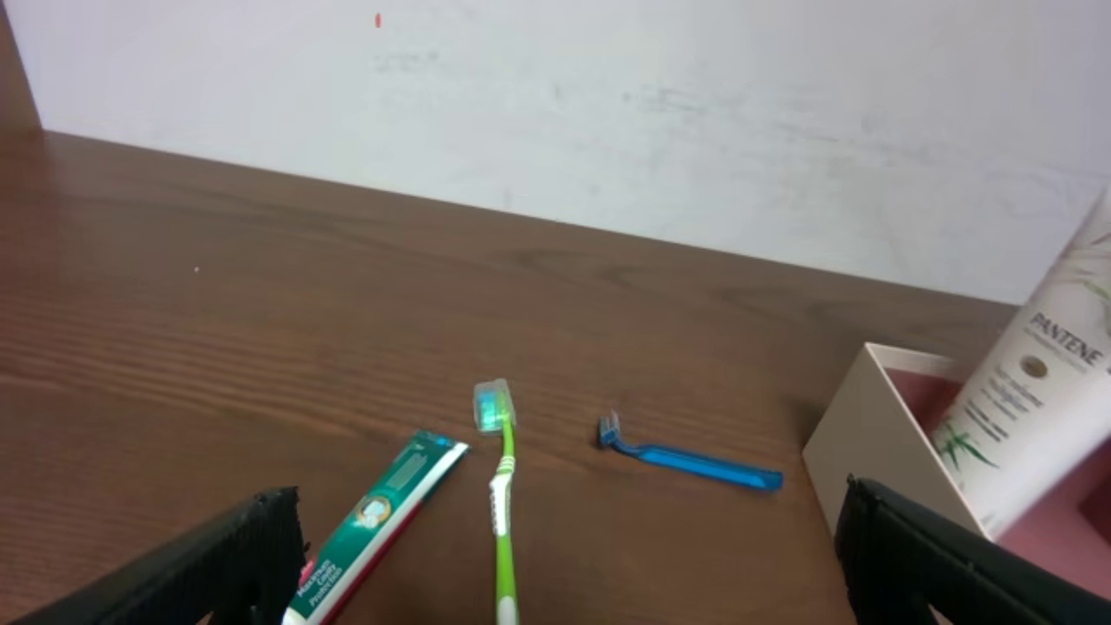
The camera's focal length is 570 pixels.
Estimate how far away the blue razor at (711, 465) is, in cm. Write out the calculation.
True size ≈ 11.1 cm
Endpoints: (599, 425), (777, 490)
Apparent size = √((777 − 599)² + (490 − 425)²) = 189 px
Depth = focal length × true size ÷ apparent size = 570 × 11.1 ÷ 189 = 33.5 cm
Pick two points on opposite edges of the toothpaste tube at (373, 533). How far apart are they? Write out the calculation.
True size ≈ 2.2 cm
Endpoints: (350, 515), (388, 545)
Apparent size = √((388 − 350)² + (545 − 515)²) = 48 px
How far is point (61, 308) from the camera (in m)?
0.360
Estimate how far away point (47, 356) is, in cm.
32.4
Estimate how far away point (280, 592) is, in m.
0.094
